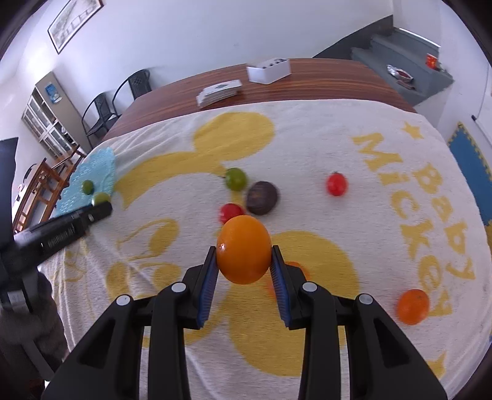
After turning this image a quarter turn counterclockwise, is the green tomato seen at [100, 198] below or above the small orange fruit seen at [243, 241]?
Answer:
below
A curtain drawn sideways across the camera's view hides the green tomato seen at [100, 198] sooner than the green fruit seen at [236, 179]. Was it drawn from the right or left?
Answer:
left
Suppose a depth sensor's output is colored so far things are bright and near things are dark. Which of the small orange fruit seen at [243, 241] or the green fruit seen at [236, 179] shows up brighter?
Answer:
the green fruit
